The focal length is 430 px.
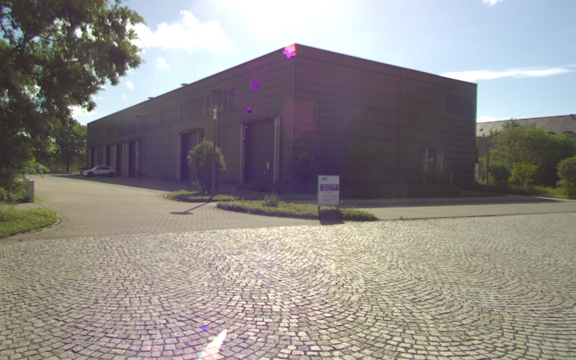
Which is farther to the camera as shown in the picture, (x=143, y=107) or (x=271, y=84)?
(x=143, y=107)

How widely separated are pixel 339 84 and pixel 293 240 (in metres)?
25.7

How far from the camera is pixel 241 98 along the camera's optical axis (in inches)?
1441

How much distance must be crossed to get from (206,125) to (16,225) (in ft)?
109

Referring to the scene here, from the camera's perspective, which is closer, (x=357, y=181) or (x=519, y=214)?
(x=519, y=214)

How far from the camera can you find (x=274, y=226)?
12171 millimetres

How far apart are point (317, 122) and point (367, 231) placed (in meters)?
21.1

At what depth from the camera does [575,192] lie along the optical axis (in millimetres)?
34887

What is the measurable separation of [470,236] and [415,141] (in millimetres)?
28593

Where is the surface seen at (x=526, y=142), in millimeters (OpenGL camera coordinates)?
(26578, 4135, -52655)

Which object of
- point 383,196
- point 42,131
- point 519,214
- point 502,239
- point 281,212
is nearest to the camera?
point 42,131

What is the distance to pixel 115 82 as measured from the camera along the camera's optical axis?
9.84 metres

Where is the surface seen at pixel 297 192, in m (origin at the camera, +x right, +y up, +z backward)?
(0.54, -0.71, -25.54)

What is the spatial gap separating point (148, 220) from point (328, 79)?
77.7 feet

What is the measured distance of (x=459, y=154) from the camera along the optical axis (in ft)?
143

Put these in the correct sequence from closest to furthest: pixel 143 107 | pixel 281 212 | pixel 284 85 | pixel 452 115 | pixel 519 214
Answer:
pixel 281 212 → pixel 519 214 → pixel 284 85 → pixel 452 115 → pixel 143 107

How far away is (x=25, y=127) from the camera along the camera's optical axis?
1003 centimetres

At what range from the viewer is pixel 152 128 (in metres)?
53.7

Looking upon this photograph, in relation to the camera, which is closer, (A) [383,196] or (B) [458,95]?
(A) [383,196]

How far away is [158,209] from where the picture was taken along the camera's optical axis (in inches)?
608

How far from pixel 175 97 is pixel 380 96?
23.4 m

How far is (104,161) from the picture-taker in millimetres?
71135

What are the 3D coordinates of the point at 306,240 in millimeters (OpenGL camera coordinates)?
(390, -1305, -9796)
